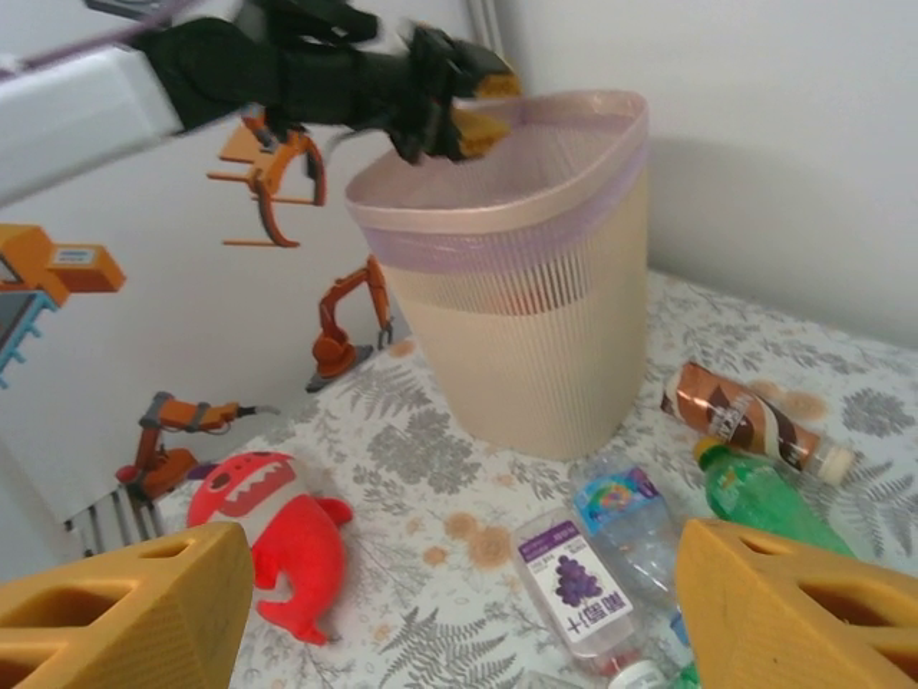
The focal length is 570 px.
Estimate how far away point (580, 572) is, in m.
0.446
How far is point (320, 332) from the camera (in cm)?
84.9
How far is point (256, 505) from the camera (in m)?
0.538
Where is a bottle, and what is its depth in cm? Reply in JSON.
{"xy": [578, 596], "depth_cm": 43.1}
